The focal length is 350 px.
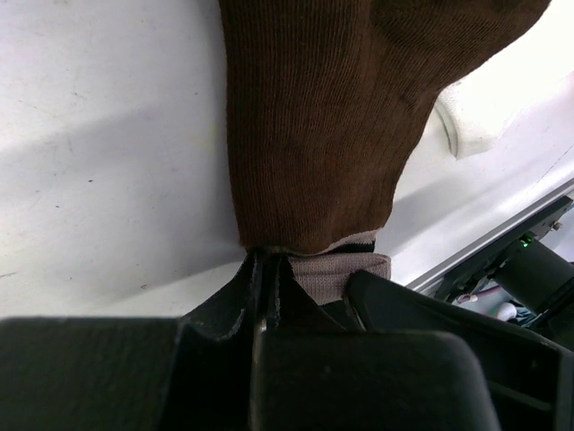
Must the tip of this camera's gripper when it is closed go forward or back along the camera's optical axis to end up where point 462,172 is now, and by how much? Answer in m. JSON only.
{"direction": "forward", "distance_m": 0.064}

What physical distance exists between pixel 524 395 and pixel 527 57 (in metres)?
0.149

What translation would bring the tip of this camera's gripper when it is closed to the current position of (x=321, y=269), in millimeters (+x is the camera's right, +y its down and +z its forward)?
(21, 4, 1)

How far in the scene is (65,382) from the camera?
3.1cm

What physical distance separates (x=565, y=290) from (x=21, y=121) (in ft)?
1.401

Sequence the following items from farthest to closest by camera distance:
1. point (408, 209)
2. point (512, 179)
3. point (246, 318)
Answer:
1. point (512, 179)
2. point (408, 209)
3. point (246, 318)

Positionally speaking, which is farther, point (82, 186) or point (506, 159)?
point (506, 159)

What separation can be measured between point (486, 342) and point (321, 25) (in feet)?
0.423

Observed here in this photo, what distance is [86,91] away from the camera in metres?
0.078

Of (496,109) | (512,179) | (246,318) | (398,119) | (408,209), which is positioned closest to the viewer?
(246,318)

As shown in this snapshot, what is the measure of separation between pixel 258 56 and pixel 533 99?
18.6cm

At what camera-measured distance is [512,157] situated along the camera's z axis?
0.242 meters

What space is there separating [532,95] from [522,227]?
0.737ft

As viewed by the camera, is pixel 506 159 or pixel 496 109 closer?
pixel 496 109

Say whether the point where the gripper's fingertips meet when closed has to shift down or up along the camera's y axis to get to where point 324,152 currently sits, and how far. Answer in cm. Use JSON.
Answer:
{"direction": "up", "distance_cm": 4.0}

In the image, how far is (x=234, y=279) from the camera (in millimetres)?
109

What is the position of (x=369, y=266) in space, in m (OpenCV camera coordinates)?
(0.037, 0.021, 0.156)

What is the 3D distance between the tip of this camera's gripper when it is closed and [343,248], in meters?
0.033

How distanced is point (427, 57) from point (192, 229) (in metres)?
0.097

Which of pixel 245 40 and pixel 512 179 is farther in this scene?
pixel 512 179

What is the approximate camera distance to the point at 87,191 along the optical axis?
0.304 ft

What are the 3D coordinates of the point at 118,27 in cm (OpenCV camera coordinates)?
(-3.5, -4.0, 7.3)

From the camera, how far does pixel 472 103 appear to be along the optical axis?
15.1cm

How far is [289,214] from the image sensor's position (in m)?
0.128

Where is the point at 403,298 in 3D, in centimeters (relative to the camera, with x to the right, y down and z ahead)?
(4.8, 3.3, 14.3)

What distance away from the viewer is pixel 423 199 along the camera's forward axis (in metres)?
0.209

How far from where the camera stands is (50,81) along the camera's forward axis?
0.073 m
